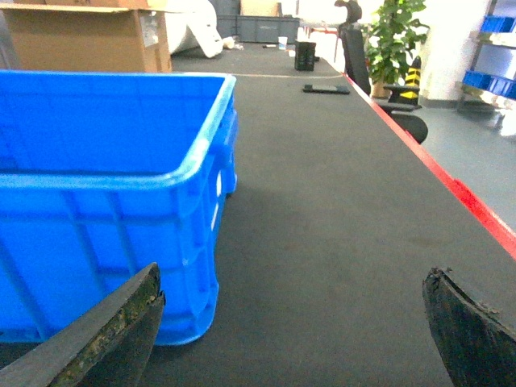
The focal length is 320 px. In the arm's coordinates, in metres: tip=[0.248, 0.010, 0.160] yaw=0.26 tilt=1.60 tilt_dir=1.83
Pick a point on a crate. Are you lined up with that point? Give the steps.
Crate: pixel (97, 214)
Going straight down, the gripper lands: below the image
Gap right in the image: about -0.121 m
Gap up in the image: about 0.106 m
Image right, in the arm's axes = (cos(yaw), sin(yaw)) = (cos(0.26), sin(0.26)) = (0.966, 0.257)
Image up, in the arm's axes = (-sin(yaw), cos(yaw)) = (-0.257, 0.966)
Move = gap right * image right + gap up * image up = -0.121 * (0.966, 0.257) + 0.106 * (-0.257, 0.966) = (-0.144, 0.071) m
Target = tip + move = (0.248, 0.010) + (-0.144, 0.071) = (0.104, 0.081) m
Distance to move = sqrt((-0.144)^2 + 0.071^2) = 0.161 m
Lined up (within 0.02 m)? 0.161 >= 0.02, so no
